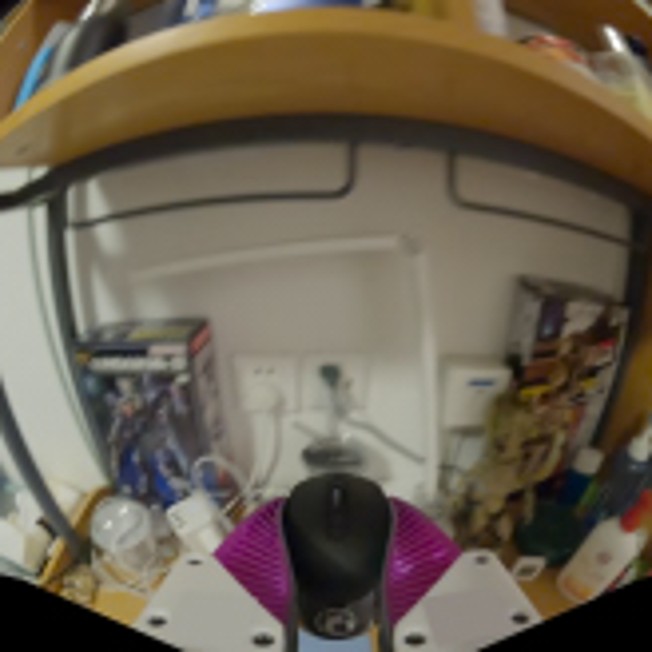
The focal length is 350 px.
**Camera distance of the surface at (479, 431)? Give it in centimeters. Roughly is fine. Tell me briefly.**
50 centimeters or so.

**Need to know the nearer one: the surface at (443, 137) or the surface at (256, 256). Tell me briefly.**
Going with the surface at (443, 137).

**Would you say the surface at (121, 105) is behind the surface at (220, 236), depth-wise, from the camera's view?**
nope

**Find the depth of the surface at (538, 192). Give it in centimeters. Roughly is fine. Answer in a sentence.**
It's 39 centimeters away.

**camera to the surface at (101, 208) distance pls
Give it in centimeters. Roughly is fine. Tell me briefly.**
Roughly 40 centimeters.

